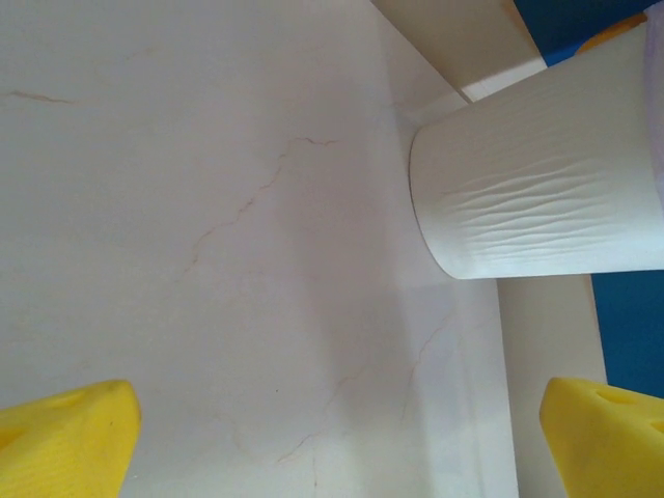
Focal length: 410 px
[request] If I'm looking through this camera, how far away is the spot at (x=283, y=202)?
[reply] Close to 12.7 inches.
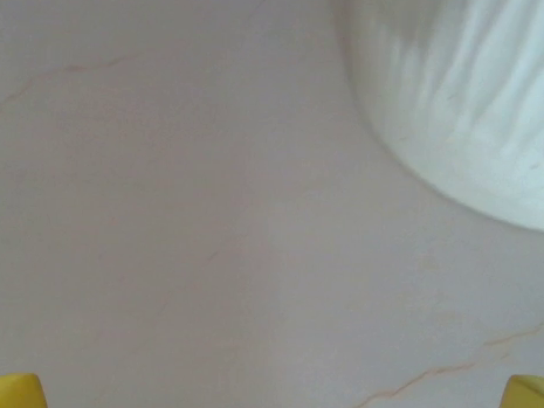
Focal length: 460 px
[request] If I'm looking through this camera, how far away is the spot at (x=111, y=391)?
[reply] Close to 7.4 inches.
